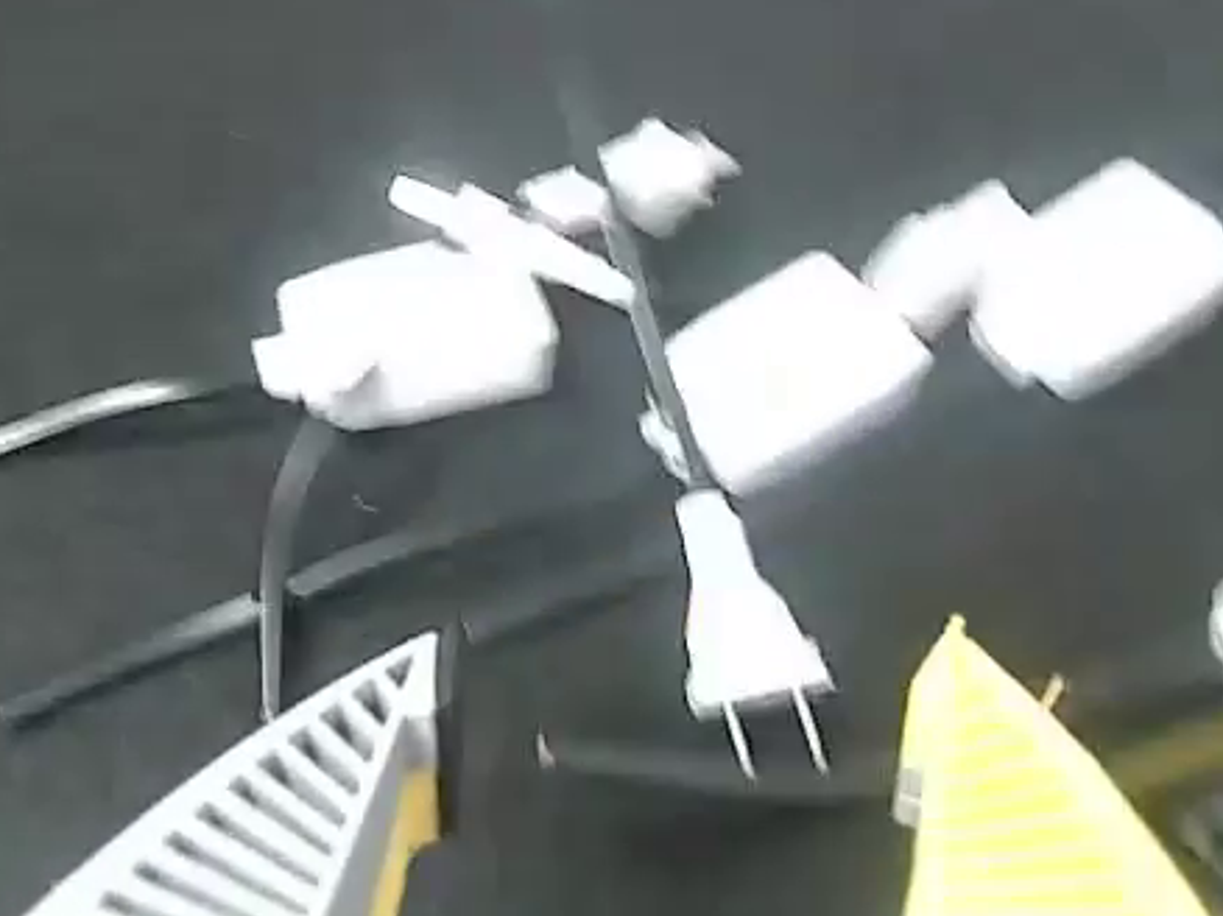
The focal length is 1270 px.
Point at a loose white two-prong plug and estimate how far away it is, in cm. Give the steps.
Position in the image: (746, 640)
Opposite edges: (684, 637), (798, 630)
Apparent size = √((798 - 684)² + (637 - 630)²) = 114 px
Physical size ≈ 2.2 cm
Distance from the camera = focal length × physical size / apparent size = 1270 × 2.2 / 114 = 24.5 cm
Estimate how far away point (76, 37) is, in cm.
33.0
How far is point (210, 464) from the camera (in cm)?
26.3
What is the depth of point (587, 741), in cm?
23.3
